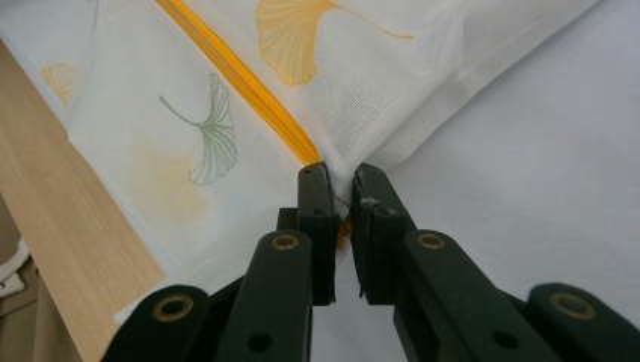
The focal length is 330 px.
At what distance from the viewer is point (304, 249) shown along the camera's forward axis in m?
0.07

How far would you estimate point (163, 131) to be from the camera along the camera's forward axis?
18.4 centimetres

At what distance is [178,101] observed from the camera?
18.5 centimetres

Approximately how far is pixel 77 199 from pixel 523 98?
25.1 centimetres

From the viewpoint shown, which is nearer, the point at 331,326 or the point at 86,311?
the point at 331,326

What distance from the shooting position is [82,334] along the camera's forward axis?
0.18 metres

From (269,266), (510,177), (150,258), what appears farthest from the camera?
(150,258)

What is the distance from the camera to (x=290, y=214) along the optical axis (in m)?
0.09

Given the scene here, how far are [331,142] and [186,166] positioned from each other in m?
0.09

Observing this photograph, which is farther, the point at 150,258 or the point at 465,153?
the point at 150,258

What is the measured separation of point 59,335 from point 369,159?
208mm

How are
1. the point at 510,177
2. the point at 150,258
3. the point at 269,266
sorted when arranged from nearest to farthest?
the point at 269,266 → the point at 510,177 → the point at 150,258

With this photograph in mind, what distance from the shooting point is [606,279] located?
11.3cm

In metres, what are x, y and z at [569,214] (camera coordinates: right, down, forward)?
(0.093, 0.013, 0.121)

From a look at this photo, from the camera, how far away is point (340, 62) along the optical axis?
0.13m

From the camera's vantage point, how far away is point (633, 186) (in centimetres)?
11.8

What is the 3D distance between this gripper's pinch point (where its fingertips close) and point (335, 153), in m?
0.02

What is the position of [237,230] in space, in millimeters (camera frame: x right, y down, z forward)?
(-38, 23, 151)

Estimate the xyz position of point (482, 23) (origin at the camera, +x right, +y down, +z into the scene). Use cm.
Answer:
(6.2, -6.0, 12.4)

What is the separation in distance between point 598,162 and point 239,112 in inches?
6.13

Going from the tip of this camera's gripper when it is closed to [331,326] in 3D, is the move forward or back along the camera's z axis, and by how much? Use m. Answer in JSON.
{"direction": "forward", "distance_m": 0.027}

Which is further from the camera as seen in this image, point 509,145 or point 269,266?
point 509,145

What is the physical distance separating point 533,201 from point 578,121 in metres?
0.04

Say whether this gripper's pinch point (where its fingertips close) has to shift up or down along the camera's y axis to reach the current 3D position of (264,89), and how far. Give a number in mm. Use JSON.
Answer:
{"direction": "up", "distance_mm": 51}

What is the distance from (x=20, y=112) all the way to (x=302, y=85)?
0.777 feet

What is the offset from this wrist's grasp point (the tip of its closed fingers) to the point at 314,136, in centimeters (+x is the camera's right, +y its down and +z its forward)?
(-1.1, -2.4, 1.6)

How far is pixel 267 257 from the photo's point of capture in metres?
0.07
